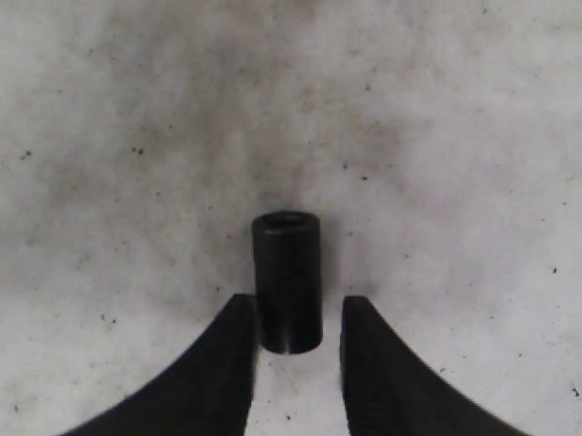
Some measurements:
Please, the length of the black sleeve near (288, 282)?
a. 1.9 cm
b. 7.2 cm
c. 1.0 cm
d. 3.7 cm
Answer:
d. 3.7 cm
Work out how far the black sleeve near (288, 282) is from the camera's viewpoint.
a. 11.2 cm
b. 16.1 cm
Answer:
a. 11.2 cm
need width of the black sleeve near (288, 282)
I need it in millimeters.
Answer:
17 mm
